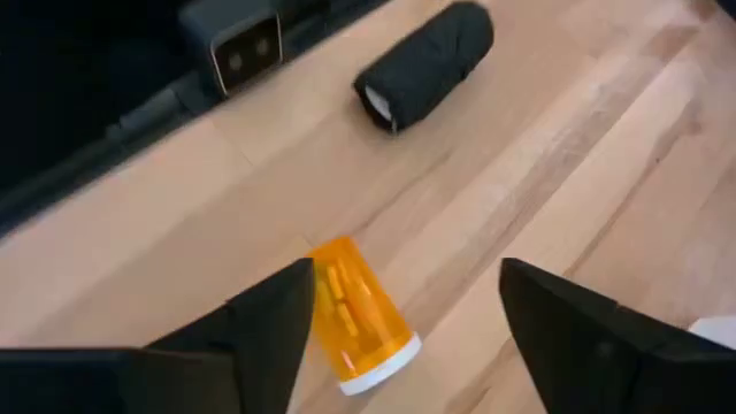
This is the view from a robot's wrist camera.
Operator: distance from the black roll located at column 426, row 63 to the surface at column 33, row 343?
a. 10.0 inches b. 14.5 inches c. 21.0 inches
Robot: a
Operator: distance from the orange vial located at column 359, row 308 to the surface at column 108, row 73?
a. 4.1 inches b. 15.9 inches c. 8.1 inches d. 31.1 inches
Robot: c
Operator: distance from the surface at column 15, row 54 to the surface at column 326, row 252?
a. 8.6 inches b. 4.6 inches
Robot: a
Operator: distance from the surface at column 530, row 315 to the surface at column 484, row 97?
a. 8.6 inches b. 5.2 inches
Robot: a
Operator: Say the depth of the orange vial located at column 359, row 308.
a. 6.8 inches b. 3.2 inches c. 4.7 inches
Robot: a
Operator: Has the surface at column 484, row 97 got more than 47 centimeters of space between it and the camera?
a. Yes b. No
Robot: b
